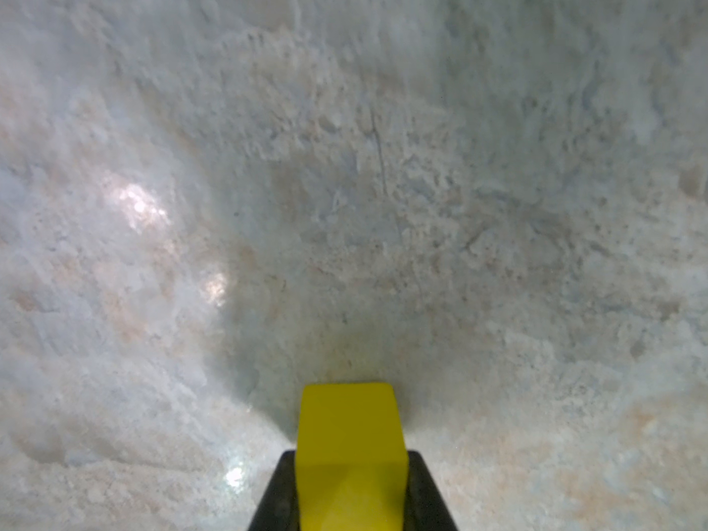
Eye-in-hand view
[request] Along the viewing direction, how far away is the yellow cube @ (346,421)? [cm] No need to be exact. Leave out the unit.
[reply] 8
[request] Along the viewing direction, how far away is the surface at (260,304)? [cm] No need to be exact. Leave out the unit.
[reply] 8
[request] Between the surface at (392,485) and the surface at (46,391), what's the distance? [cm] No need to be exact. Leave out the unit.
[reply] 9
[request] What depth would a depth sensor at the camera report for the surface at (46,391)? [cm] No need to be exact. Leave out the unit.
[reply] 9
